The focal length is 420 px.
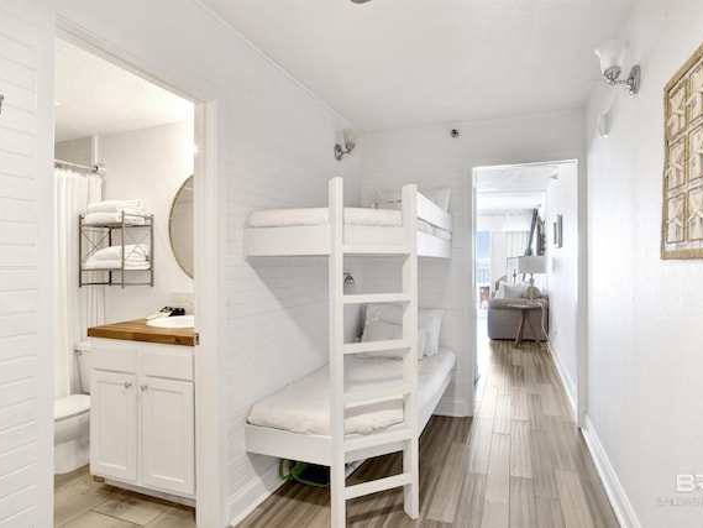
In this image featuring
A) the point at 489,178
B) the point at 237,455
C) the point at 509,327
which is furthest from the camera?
the point at 509,327

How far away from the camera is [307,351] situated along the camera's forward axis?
9.88 feet

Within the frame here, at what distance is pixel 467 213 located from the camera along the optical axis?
145 inches

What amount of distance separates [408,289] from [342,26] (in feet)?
4.70

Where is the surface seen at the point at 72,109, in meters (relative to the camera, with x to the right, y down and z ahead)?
(-1.93, -1.07, 2.97)

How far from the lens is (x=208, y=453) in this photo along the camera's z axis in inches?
82.9

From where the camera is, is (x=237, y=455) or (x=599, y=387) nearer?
(x=237, y=455)

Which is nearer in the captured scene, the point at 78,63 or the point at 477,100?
the point at 78,63

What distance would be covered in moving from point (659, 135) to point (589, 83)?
151cm

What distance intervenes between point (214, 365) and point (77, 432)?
1471 mm

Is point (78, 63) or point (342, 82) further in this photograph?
point (342, 82)

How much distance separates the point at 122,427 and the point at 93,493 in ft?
1.67

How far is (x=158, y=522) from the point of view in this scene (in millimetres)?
2245

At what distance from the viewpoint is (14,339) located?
4.32 ft

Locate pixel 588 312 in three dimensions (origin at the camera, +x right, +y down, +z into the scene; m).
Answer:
(1.84, 0.37, 3.20)

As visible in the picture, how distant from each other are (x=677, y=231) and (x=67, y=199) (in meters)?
3.79

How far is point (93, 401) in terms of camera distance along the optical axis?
2519 mm

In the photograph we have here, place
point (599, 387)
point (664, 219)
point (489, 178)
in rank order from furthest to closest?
1. point (489, 178)
2. point (599, 387)
3. point (664, 219)

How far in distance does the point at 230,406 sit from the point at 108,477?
99cm

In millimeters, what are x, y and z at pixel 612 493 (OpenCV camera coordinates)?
(1449, 1277, 2290)

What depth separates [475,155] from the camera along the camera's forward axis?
12.1 ft

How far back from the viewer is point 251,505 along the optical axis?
2.34 metres

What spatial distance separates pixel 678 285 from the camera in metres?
1.42
